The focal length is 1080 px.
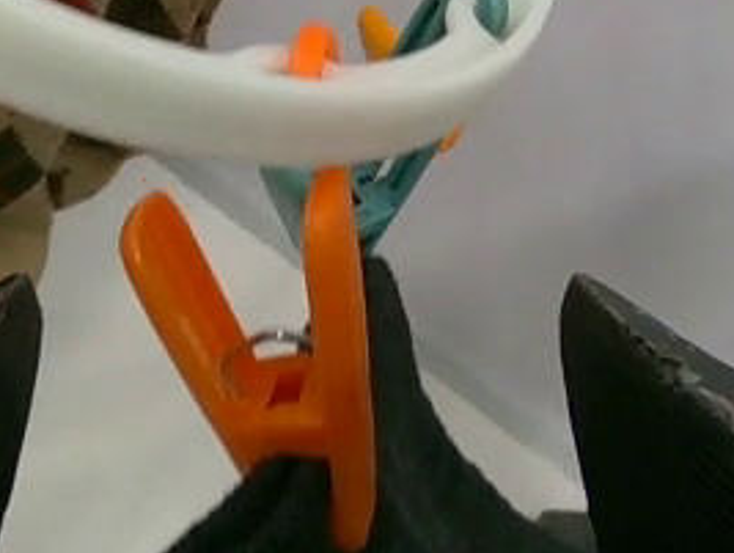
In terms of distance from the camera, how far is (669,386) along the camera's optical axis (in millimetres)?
109

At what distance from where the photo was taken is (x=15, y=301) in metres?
0.14

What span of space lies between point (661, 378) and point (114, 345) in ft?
1.90

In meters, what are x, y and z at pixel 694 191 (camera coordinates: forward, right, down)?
(0.623, 0.187, -0.050)

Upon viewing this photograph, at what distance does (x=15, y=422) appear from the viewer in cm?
13.8

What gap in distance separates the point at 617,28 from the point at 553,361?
25.7 cm

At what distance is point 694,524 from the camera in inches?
4.06

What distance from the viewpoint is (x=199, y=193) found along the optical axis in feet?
2.46

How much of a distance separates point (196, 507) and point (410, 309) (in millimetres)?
221

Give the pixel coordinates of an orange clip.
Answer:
[284, 370]

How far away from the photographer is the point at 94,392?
0.64 metres

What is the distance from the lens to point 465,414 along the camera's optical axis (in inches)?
29.82

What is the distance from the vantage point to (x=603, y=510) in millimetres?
132

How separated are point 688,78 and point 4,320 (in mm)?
512

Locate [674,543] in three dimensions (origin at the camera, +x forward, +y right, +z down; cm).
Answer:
(10.9, 3.0, 2.5)
